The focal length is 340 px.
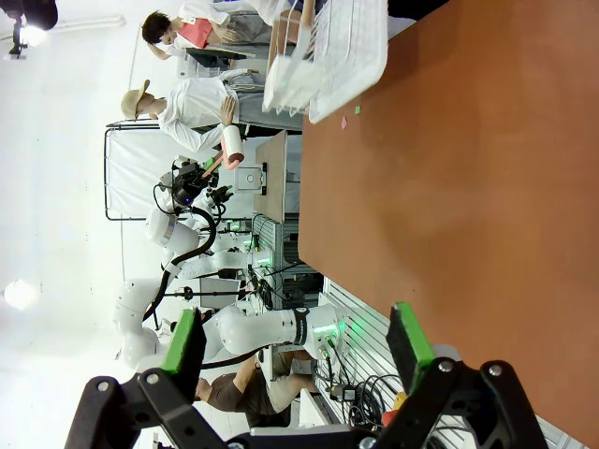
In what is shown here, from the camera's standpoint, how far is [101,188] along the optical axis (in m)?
3.003

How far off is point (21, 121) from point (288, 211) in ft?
10.232

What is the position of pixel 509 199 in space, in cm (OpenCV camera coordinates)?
(27.6, -4.2, 38.7)

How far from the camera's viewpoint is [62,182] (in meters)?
2.865

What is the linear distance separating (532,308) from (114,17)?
4115mm

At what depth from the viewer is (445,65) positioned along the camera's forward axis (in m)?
0.496

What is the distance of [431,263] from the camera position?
1.802 feet

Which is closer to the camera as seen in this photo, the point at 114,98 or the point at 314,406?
the point at 314,406

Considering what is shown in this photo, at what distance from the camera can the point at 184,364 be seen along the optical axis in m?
0.108

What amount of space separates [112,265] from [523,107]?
358.9cm

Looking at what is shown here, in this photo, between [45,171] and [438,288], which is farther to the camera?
[45,171]

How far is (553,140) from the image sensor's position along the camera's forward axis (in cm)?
31.1

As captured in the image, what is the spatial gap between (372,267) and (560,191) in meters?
0.479

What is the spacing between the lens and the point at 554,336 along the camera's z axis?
11.91 inches

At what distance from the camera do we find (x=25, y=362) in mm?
2671

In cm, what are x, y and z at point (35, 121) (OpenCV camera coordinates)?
(-282.1, -117.2, 267.8)

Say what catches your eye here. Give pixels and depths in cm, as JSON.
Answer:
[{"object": "table", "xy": [468, 167], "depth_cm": 46.5}]

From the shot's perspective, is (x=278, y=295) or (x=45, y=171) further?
(x=45, y=171)
